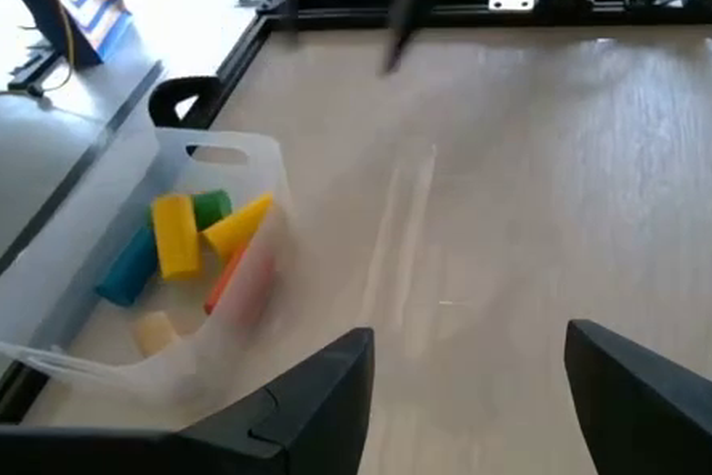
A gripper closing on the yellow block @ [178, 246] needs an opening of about 1.2 in.
